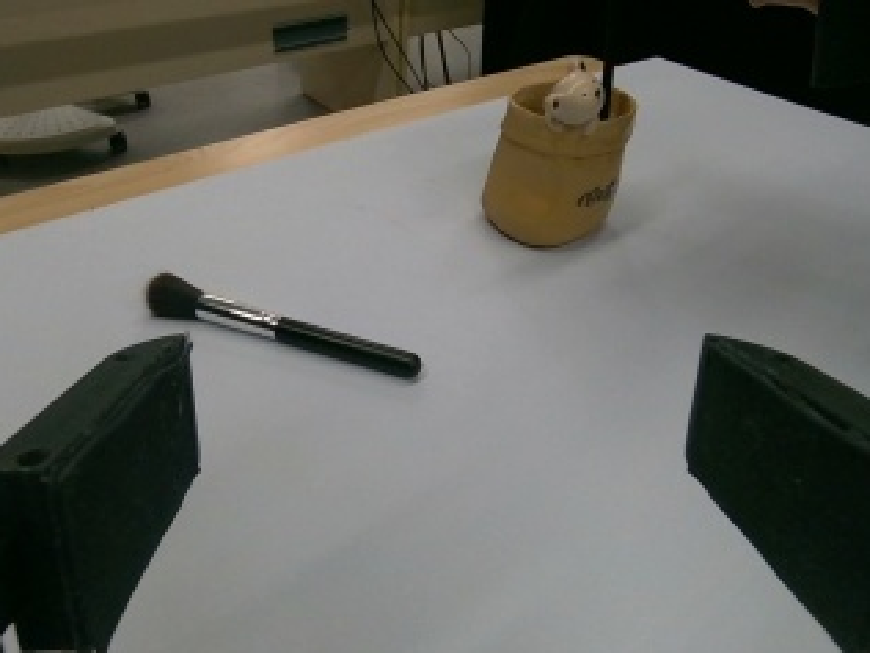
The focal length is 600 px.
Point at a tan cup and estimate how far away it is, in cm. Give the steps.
Pixel: (552, 183)
Edges: (497, 148), (617, 178)
Apparent size = √((617 - 497)² + (178 - 148)²) = 124 px
Actual size ≈ 7.2 cm
Distance = focal length × actual size / apparent size = 600 × 7.2 / 124 = 34.8 cm
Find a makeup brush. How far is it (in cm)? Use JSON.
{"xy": [180, 301], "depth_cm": 30.7}
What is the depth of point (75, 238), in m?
0.370
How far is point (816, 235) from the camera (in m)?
0.383
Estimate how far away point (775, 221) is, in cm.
39.4
